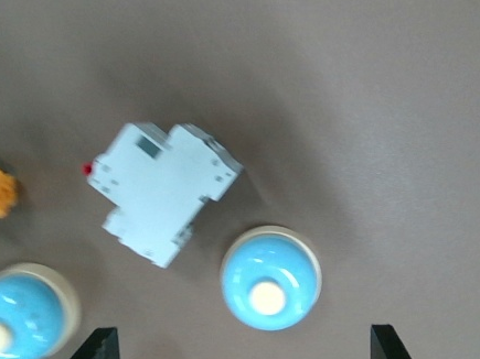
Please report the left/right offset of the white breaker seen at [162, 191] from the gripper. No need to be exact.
My estimate is 51 mm to the left.
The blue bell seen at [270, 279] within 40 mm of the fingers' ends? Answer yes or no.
no
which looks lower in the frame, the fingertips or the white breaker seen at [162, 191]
In the frame, the fingertips appear lower than the white breaker seen at [162, 191].
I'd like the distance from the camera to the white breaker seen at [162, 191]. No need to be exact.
It's roughly 245 mm from the lens.
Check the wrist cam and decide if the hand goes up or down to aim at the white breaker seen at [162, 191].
Up in the wrist-cam view.
